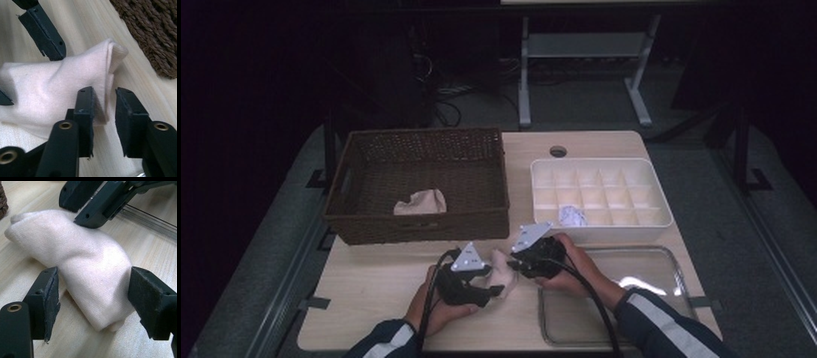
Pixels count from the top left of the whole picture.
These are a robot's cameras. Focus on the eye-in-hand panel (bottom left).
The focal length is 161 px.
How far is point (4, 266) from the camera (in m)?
0.126
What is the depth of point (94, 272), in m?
0.090
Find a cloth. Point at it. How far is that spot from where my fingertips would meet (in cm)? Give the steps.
Where the fingertips would meet: pixel (94, 280), depth ≈ 11.4 cm
Cloth: pixel (82, 261), depth ≈ 9.1 cm
Ahead = object depth − fingertip depth = 9.1 − 11.4 = -2.3 cm
Right of the fingertips ≈ -0.8 cm
Down from the fingertips ≈ -1.2 cm
Total distance = √(ahead² + right² + down²) = √((-2.3)² + (-0.8)² + (-1.2)²) = 2.7 cm
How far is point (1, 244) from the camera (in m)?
0.135
